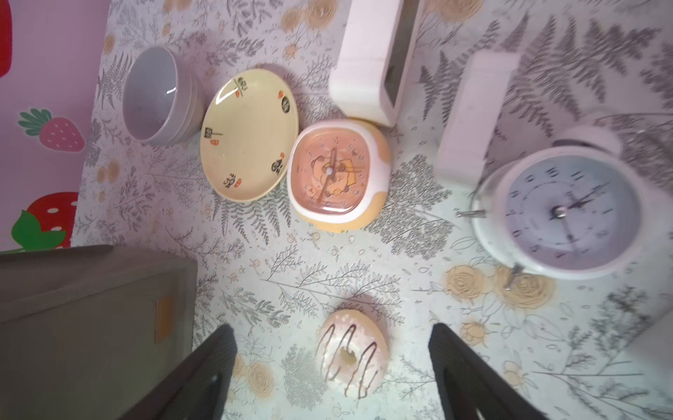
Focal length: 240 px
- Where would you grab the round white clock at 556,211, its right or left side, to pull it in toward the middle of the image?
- Left.
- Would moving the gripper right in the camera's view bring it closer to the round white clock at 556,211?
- Yes.
